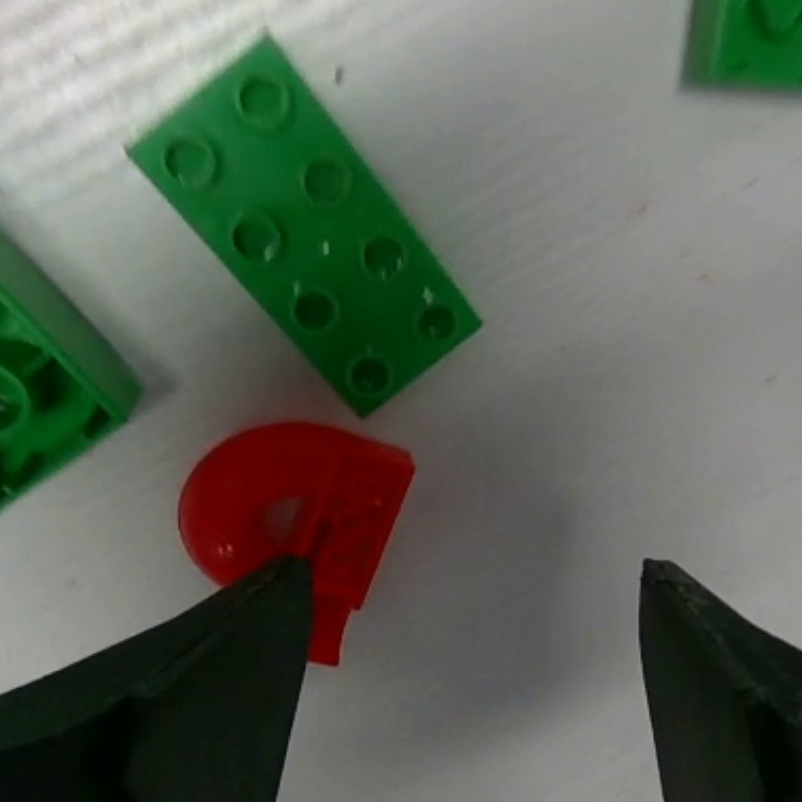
Question: Distance check: which is farther from the gripper's fingertips, the green brick near (783, 28) or the green lego near (255, 166)?
Answer: green brick

Question: Is the red lego near (312, 491) to the right of the green brick near (783, 28) or to the left of it, in the image?
Answer: left

Question: Measured from the green brick near (783, 28), is the red lego near (312, 491) up or down in the camera frame?
Answer: down

